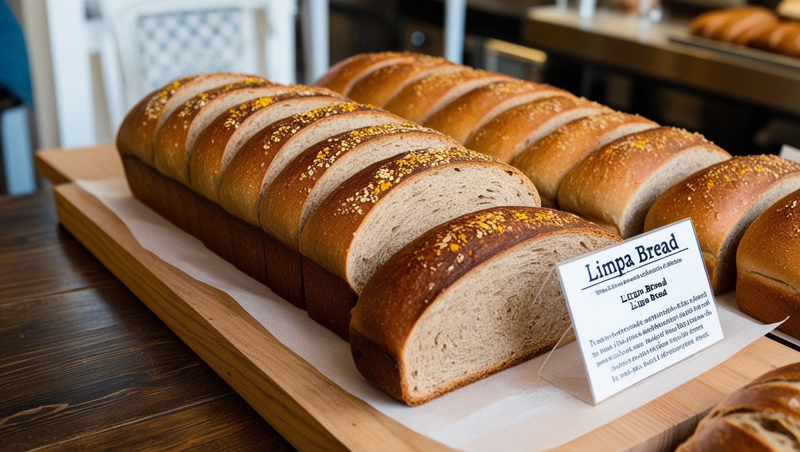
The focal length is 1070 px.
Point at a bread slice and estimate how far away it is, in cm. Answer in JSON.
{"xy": [467, 300], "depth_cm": 49.5}
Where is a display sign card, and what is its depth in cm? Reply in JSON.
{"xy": [639, 306], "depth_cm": 51.0}
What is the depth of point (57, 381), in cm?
54.1
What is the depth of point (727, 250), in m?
0.60
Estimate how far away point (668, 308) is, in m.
0.52
